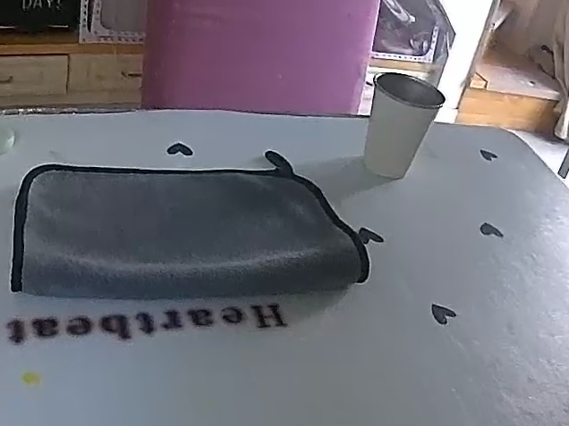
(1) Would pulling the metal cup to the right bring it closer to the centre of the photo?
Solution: no
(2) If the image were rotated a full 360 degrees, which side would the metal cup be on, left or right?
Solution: right
